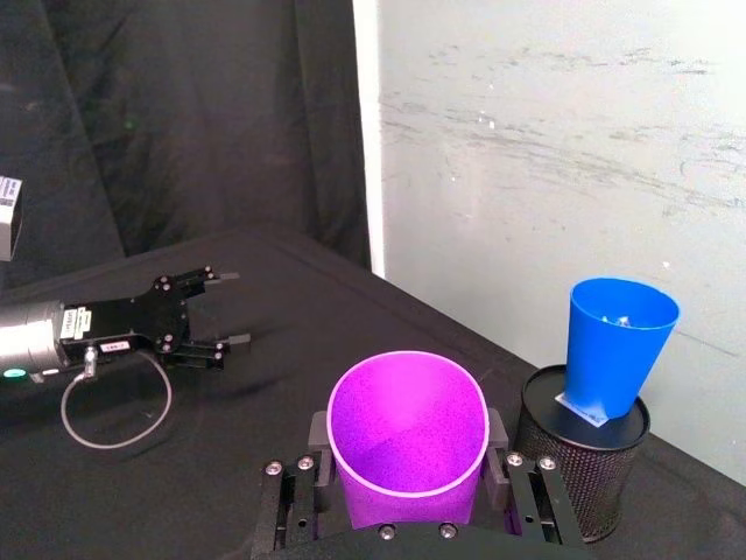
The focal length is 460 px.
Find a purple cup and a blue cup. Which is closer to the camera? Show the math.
Purple cup: at (408, 422), depth ~ 17.3 cm
Blue cup: at (607, 366), depth ~ 28.7 cm
Depths: 17.3 < 28.7
Answer: purple cup
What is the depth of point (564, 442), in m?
0.294
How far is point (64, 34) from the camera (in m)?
0.648
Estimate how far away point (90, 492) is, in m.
0.382
